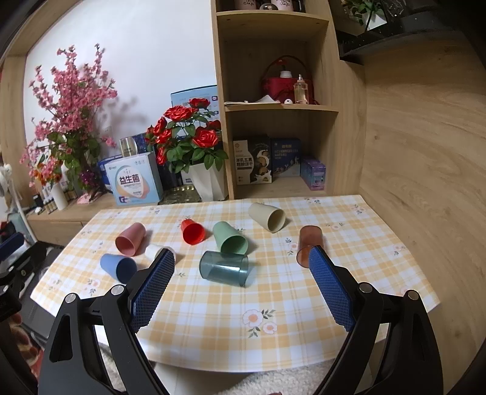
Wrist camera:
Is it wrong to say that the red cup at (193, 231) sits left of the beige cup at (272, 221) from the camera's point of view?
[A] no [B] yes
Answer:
A
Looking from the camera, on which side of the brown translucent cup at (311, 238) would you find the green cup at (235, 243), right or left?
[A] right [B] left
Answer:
B
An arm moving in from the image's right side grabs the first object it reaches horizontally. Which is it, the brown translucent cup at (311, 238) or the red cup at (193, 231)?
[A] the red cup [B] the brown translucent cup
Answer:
B
